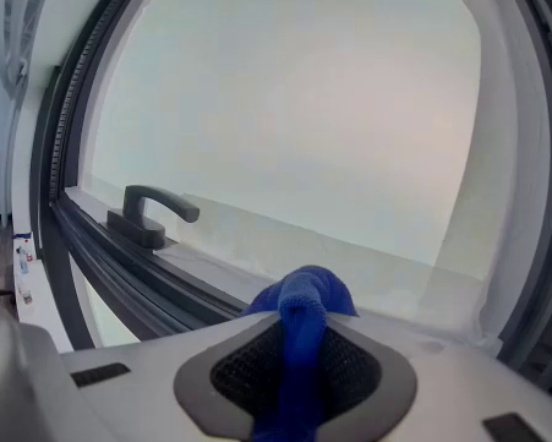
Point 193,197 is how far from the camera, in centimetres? The depth is 19.7 centimetres.
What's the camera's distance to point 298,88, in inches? Maybe 5.6 inches.
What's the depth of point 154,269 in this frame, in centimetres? That's 15.2 centimetres.
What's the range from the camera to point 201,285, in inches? It's roughly 5.6 inches from the lens.
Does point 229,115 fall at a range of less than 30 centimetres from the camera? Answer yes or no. yes
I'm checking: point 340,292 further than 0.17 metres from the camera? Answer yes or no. no
